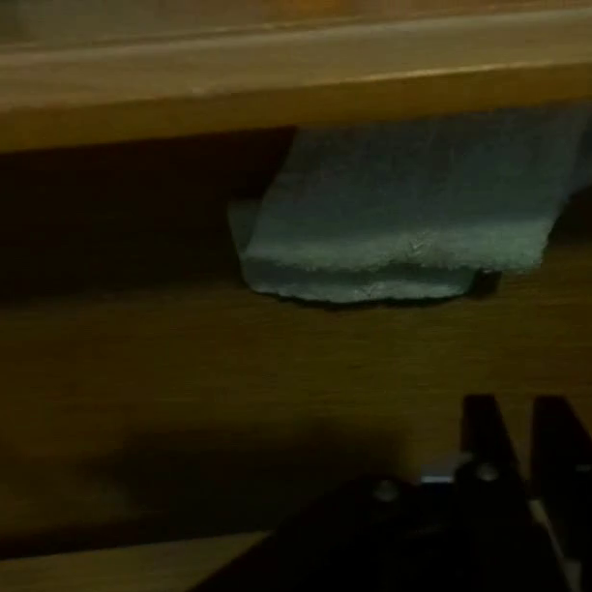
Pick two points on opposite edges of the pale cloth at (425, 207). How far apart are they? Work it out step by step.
True size: about 15.1 cm
Endpoints: (231, 227), (574, 193)
Size in pixels = sqrt((574 - 231)^2 + (227 - 193)^2) = 345 px
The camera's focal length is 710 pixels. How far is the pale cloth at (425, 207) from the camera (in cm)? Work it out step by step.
Distance = focal length * true size / size in pixels = 710 * 15.1 / 345 = 31.1 cm
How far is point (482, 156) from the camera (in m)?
0.304
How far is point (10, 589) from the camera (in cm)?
22.5
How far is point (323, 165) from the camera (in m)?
0.303
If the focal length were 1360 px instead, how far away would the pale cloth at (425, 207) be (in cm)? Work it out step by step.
Distance = focal length * true size / size in pixels = 1360 * 15.1 / 345 = 59.5 cm
